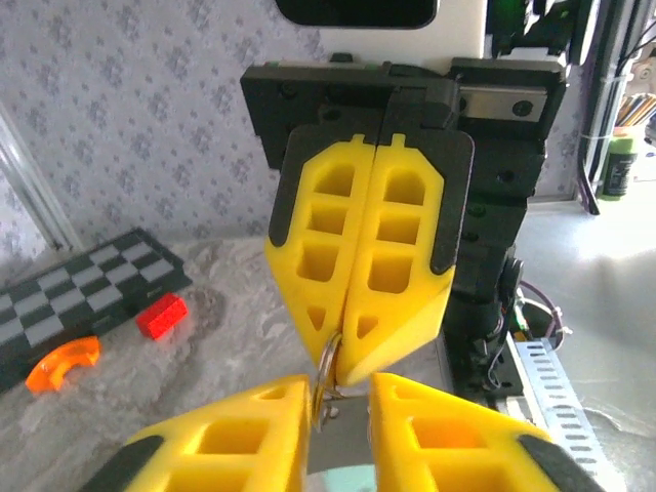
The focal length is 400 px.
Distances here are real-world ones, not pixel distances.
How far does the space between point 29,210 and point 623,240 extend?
1.057 m

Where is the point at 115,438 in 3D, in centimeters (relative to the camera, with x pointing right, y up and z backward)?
(-23.2, -20.4, -42.5)

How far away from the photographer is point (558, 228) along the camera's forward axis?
643 millimetres

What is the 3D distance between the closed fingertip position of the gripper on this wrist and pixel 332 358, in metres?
0.009

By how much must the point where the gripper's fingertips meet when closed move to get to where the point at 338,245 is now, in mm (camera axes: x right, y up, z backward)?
(0, 35, -13)

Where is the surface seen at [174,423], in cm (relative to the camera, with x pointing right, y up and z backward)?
(-2.7, -3.0, -6.8)

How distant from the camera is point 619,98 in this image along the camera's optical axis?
596mm

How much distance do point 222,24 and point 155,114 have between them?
199mm

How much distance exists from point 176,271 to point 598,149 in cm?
69.1

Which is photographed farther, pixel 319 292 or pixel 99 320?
pixel 99 320

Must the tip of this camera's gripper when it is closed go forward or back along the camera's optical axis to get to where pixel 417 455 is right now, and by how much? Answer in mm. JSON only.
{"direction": "back", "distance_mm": 34}

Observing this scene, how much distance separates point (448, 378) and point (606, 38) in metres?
0.524

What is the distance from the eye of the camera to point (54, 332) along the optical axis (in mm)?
516

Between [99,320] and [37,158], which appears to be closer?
[99,320]

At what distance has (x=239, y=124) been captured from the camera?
0.699 m

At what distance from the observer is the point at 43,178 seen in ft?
2.565

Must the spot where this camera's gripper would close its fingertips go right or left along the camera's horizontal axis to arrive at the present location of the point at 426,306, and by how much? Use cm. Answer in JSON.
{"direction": "right", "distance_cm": 2.2}

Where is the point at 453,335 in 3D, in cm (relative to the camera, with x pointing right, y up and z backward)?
(14.1, -10.4, -47.0)

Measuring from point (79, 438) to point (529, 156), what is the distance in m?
0.510

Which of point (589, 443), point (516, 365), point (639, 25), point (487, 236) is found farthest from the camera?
point (639, 25)

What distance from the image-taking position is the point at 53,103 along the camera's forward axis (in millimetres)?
698

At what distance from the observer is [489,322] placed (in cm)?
44.1

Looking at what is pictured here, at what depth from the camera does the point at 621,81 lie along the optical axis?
1.902ft

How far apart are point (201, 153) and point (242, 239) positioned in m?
0.175

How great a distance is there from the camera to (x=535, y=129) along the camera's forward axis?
0.130 metres

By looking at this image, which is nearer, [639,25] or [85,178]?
[639,25]

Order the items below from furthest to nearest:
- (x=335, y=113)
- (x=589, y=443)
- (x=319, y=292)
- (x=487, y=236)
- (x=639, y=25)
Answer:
1. (x=639, y=25)
2. (x=589, y=443)
3. (x=487, y=236)
4. (x=335, y=113)
5. (x=319, y=292)
